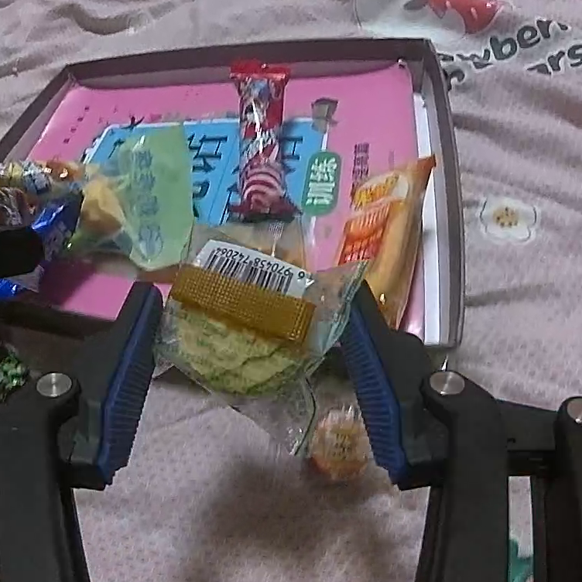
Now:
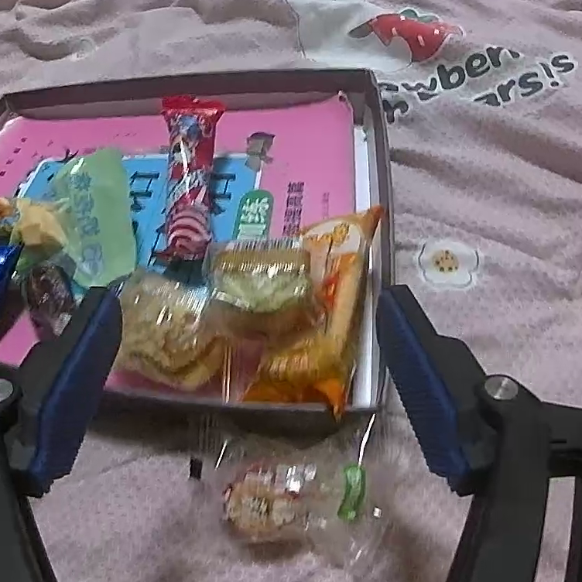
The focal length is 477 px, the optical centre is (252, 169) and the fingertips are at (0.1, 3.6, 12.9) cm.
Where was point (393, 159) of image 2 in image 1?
[454, 123]
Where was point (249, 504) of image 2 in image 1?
[332, 440]
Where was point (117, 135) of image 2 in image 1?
[182, 101]
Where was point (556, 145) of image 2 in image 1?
out of view
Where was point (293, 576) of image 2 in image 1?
[368, 518]
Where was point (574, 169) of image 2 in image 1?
out of view
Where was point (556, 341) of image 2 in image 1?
out of view
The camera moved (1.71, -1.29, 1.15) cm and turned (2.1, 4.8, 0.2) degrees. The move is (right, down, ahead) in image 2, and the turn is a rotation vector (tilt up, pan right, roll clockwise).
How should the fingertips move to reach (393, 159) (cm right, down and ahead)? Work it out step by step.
Match in image 1: (454, 123)
Lens distortion: too large to triangulate
Depth ≈ 28.1 cm
Right of the camera ≈ 8.6 cm
Down from the camera ≈ -0.6 cm
Offset = (right, down, depth) - fingertips = (8.6, -0.6, 28.1) - (0.1, 3.6, 12.9) = (8.5, -4.2, 15.2) cm
Between the fingers? no
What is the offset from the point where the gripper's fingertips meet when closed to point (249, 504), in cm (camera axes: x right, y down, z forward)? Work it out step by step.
Match in image 1: (332, 440)
Lens distortion: too large to triangulate
Depth ≈ 13.0 cm
Right of the camera ≈ -0.1 cm
Down from the camera ≈ 11.1 cm
Offset = (right, down, depth) - fingertips = (-0.1, 11.1, 13.0) - (0.1, 3.6, 12.9) = (-0.2, 7.5, 0.1) cm
Between the fingers? no
